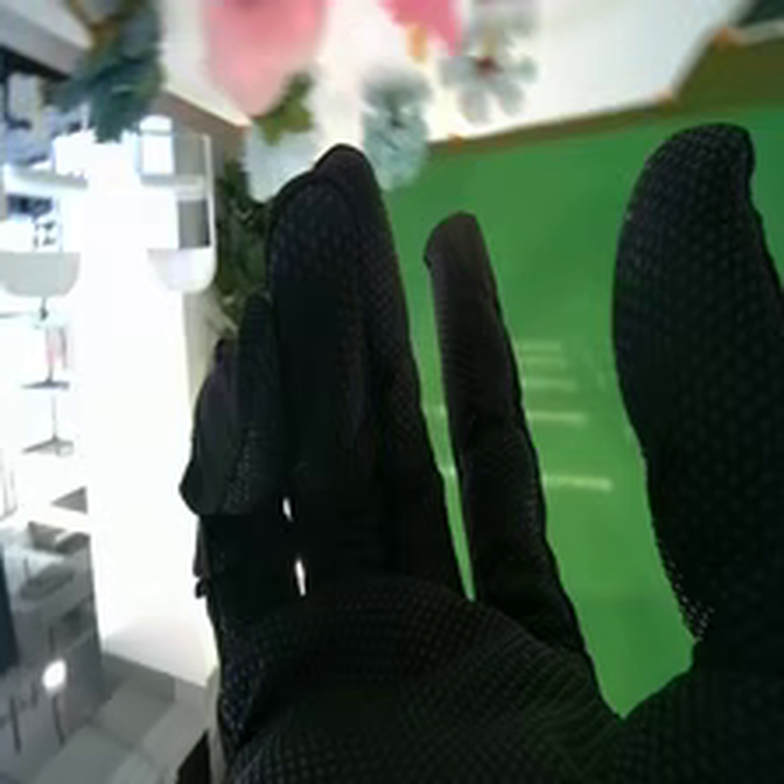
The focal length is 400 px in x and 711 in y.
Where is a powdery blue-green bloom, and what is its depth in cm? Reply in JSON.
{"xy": [397, 127], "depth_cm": 24.9}
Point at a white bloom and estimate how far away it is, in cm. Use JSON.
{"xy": [281, 162], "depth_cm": 22.0}
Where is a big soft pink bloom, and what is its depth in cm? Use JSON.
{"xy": [264, 43], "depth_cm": 13.0}
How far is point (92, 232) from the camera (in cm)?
254.7
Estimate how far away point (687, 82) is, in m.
0.26
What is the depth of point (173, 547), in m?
2.65
